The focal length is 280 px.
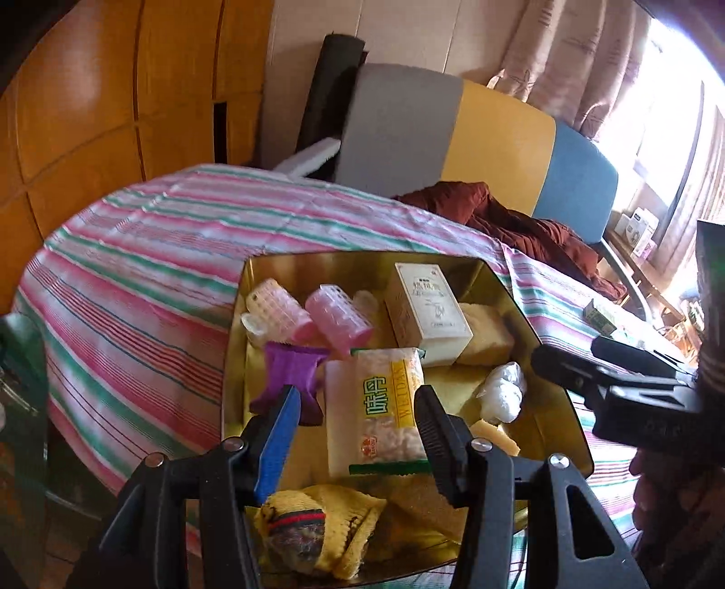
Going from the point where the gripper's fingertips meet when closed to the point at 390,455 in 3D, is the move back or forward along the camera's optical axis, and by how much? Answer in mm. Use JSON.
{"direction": "forward", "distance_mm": 20}

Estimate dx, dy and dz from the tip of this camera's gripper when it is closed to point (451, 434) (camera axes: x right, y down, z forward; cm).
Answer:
(3.1, 0.4, -4.9)

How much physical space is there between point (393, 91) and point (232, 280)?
2.958 ft

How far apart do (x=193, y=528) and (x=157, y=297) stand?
0.830ft

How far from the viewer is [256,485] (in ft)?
0.21

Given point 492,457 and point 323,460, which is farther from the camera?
point 323,460

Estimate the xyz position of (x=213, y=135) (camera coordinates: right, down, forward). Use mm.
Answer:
(-558, -711, 813)

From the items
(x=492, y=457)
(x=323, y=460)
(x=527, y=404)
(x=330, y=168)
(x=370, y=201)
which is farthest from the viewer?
(x=330, y=168)

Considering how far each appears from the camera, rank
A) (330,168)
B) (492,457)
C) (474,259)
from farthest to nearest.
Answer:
(330,168), (474,259), (492,457)

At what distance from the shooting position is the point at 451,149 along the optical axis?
2.624 ft

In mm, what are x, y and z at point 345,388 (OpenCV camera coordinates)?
(-8, 52, 197)

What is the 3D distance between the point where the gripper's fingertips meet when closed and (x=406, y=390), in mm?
61

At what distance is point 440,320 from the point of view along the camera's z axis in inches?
9.23

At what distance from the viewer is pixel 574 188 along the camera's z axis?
2.399ft

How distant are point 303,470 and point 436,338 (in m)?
0.15

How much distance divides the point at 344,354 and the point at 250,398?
88 millimetres

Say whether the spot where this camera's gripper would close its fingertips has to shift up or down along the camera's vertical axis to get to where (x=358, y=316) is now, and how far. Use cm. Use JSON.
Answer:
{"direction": "up", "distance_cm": 3.5}

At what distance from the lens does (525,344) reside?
0.25m

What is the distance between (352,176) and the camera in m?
0.94

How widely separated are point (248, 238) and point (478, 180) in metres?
0.84

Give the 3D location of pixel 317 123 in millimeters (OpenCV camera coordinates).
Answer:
(-150, -752, 887)

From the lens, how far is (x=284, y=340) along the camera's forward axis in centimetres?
23.2

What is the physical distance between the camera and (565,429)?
0.19 metres

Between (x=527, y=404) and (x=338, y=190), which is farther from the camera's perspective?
(x=338, y=190)

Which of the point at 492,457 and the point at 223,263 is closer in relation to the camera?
the point at 492,457

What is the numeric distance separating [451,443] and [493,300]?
0.857 feet

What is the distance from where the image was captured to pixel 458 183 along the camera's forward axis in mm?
575
